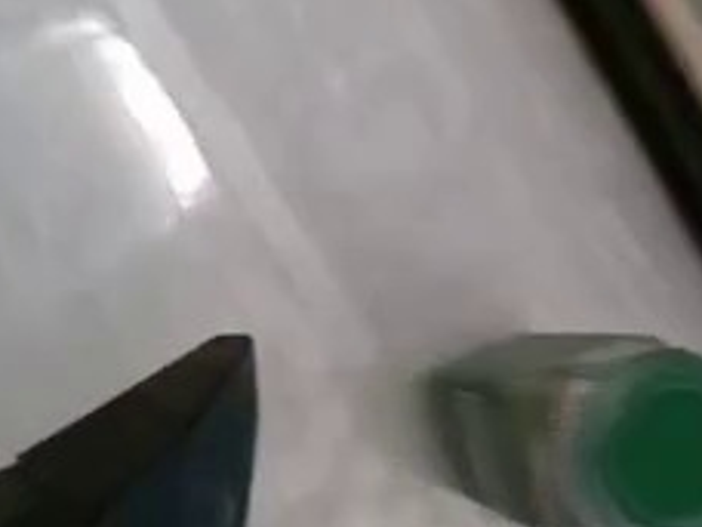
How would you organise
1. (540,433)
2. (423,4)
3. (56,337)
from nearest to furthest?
(540,433) → (56,337) → (423,4)

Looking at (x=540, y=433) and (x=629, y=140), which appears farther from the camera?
(x=629, y=140)

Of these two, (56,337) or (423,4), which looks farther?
(423,4)

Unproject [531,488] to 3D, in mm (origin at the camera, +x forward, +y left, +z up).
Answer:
(240, -44, -54)

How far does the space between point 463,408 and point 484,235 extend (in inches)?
2.37

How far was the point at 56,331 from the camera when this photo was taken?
0.949 feet

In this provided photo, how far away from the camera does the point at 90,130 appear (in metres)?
0.295

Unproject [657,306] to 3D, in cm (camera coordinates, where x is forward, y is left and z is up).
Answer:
(33.4, -10.4, -1.4)

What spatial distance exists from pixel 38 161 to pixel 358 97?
0.320 feet

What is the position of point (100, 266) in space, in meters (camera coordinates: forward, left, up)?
(0.293, 0.071, 0.000)

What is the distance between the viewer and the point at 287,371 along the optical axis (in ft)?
0.995

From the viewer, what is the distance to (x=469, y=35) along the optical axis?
1.065 feet

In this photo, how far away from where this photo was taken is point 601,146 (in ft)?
1.094

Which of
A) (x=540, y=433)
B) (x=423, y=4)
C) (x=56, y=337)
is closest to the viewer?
(x=540, y=433)

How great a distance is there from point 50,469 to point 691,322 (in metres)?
0.296

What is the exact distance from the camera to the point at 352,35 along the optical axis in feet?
1.035

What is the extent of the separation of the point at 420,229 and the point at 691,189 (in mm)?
96

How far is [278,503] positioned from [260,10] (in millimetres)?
149

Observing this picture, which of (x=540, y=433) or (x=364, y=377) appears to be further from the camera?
(x=364, y=377)

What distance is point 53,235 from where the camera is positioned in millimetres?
291

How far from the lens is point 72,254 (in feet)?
0.956

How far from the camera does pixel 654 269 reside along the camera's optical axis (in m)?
0.334
